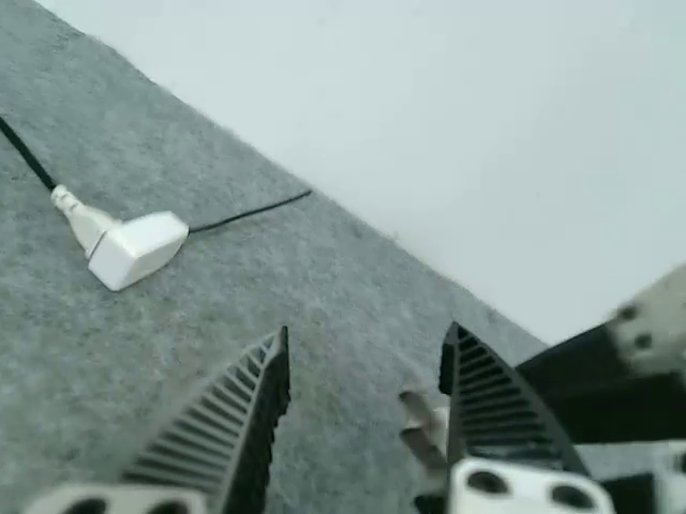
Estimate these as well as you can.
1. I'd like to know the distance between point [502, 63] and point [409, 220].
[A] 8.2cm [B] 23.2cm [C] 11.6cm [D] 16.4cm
D
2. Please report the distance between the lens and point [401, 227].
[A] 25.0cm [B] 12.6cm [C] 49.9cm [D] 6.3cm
C
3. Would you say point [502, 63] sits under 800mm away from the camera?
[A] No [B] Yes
B
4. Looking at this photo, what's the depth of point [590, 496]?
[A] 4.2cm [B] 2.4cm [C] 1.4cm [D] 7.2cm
D
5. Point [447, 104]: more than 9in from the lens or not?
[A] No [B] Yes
B
